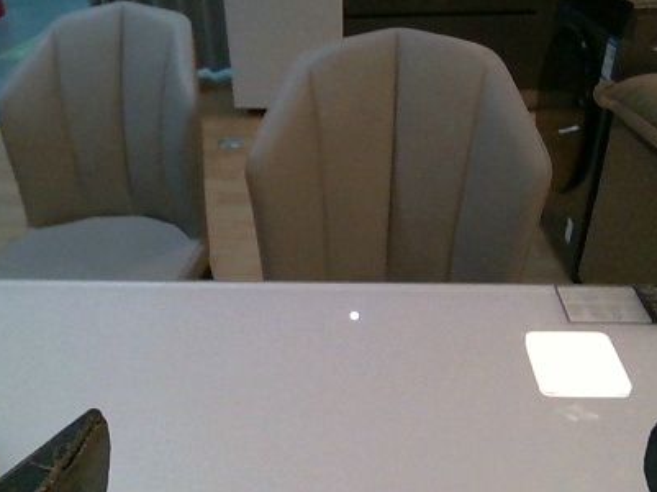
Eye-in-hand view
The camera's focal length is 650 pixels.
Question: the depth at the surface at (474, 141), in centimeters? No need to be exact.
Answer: I'd say 101 centimeters.

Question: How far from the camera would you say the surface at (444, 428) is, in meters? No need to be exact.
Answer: Somewhere near 0.58 meters.

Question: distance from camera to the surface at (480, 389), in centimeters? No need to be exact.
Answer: Looks like 63 centimeters.

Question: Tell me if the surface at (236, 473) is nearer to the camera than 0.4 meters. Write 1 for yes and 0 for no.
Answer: 0

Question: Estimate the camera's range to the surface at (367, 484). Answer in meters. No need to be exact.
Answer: I'd say 0.53 meters.

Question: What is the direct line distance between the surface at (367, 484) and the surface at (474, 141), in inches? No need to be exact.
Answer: Close to 25 inches.

